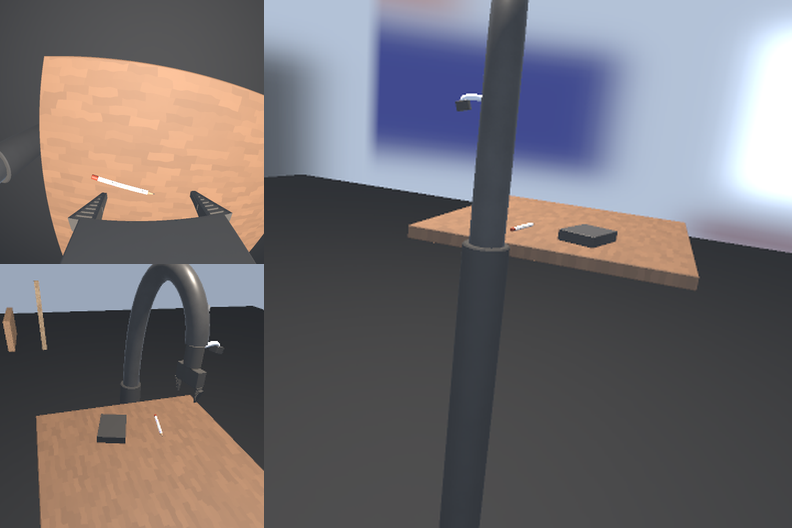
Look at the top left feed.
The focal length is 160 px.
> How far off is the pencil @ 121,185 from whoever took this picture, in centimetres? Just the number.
28.7
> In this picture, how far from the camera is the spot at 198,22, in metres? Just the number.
0.804
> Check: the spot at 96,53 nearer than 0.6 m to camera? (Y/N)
N
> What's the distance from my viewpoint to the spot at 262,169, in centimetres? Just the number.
29.2
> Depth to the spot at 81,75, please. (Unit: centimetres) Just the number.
24.3
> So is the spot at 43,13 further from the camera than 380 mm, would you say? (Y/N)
Y
